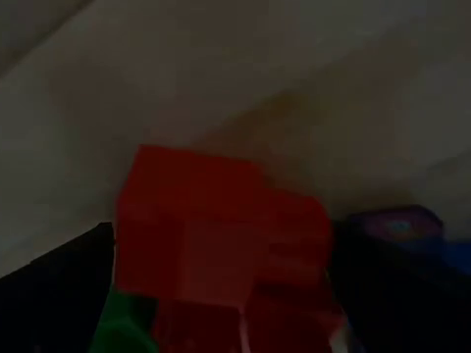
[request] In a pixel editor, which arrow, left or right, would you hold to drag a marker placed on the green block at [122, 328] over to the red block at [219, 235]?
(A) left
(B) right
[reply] (B) right
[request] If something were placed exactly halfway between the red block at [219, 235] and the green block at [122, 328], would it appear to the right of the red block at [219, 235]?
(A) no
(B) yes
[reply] (A) no
